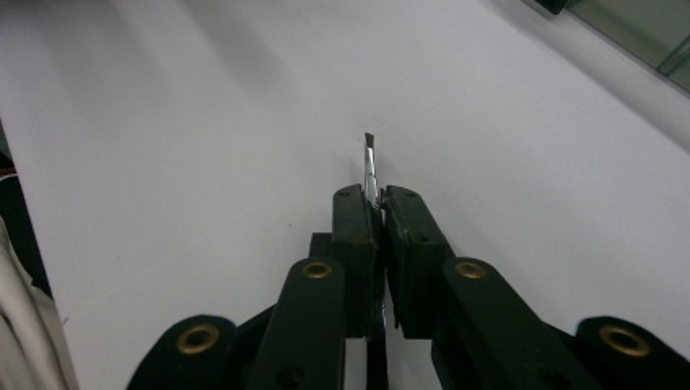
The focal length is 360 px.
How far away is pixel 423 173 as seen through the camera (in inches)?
5.10

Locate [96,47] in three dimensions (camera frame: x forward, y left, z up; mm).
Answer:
(168, 118, 70)

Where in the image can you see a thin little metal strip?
(371, 163)

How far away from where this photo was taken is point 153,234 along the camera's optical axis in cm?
12.6

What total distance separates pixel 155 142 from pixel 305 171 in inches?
2.52

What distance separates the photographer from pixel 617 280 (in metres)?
0.110

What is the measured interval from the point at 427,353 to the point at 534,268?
51mm

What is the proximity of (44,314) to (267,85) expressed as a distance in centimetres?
11.6

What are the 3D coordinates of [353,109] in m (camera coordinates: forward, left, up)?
(0.143, -0.004, 0.034)

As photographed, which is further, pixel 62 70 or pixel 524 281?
pixel 62 70

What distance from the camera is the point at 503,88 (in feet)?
0.469

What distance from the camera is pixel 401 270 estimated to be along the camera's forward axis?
7.8cm

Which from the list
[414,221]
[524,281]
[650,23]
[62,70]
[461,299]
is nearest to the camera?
[461,299]

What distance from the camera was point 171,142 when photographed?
14.2 centimetres

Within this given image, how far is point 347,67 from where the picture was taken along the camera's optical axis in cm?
15.3

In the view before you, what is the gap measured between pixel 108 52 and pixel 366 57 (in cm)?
12.2

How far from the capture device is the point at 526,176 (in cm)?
12.6

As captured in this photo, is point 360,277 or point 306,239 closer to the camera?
point 360,277
